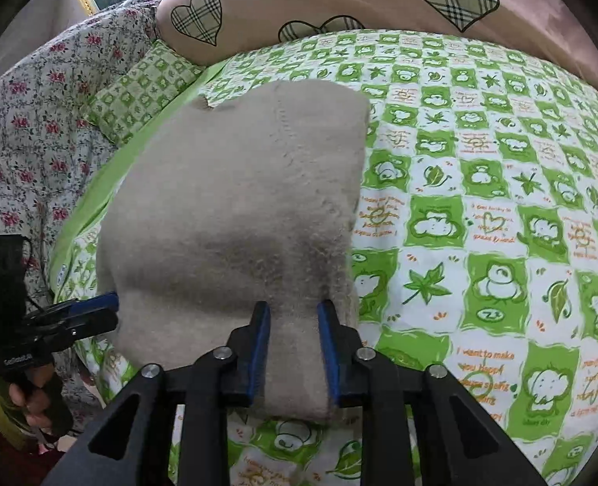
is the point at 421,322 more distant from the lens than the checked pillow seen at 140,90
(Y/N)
N.
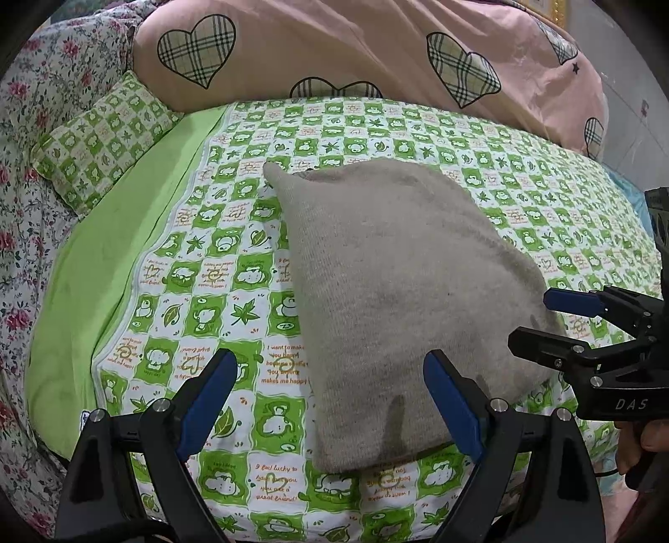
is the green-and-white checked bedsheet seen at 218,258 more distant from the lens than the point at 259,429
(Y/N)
Y.
